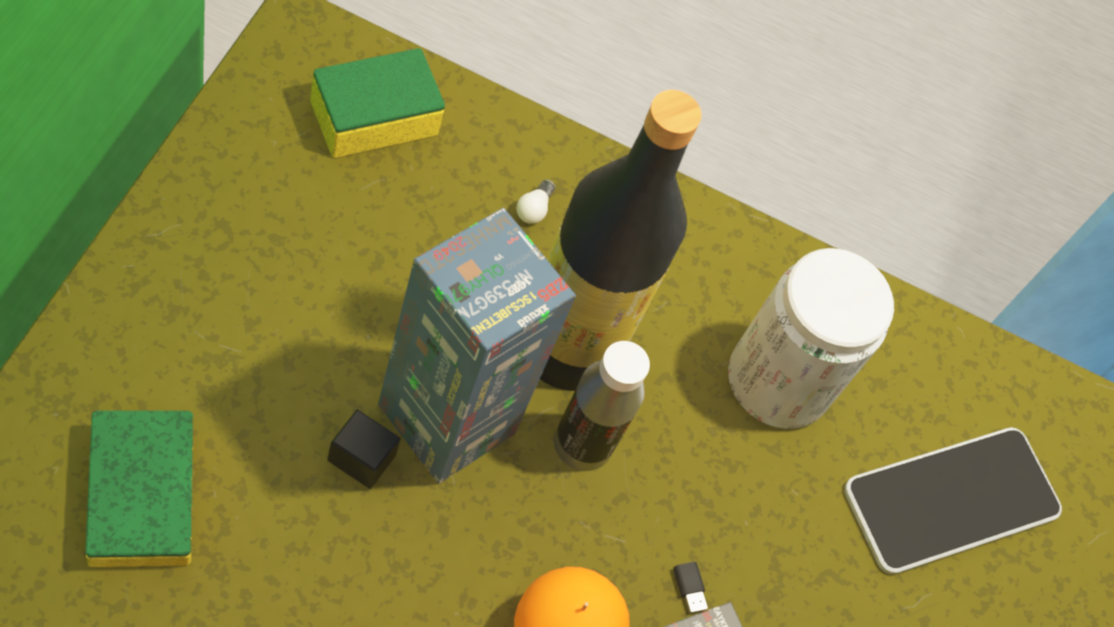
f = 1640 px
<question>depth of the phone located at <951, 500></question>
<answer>Looks like 47.1 inches.</answer>
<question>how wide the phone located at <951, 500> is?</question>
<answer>Approximately 3.0 inches.</answer>
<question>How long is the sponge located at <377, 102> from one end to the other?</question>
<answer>About 3.7 inches.</answer>
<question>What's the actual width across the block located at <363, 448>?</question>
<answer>Looks like 1.6 inches.</answer>
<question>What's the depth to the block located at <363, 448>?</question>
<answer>About 43.1 inches.</answer>
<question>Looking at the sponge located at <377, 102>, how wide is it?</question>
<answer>Something like 2.6 inches.</answer>
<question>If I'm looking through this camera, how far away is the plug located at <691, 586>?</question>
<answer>44.3 inches.</answer>
